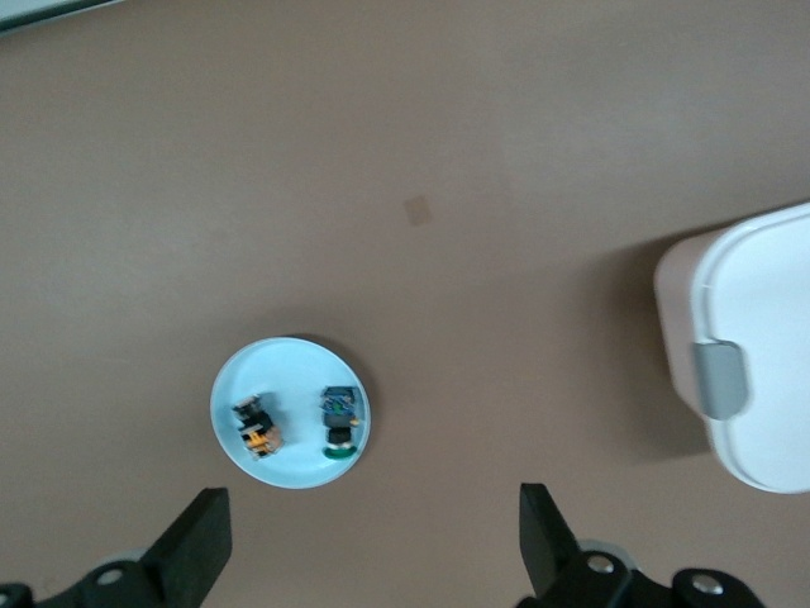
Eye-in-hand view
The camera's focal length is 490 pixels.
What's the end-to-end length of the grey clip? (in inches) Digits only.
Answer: 2.6
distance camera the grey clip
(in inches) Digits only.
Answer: 15.4
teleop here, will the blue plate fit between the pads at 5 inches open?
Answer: No
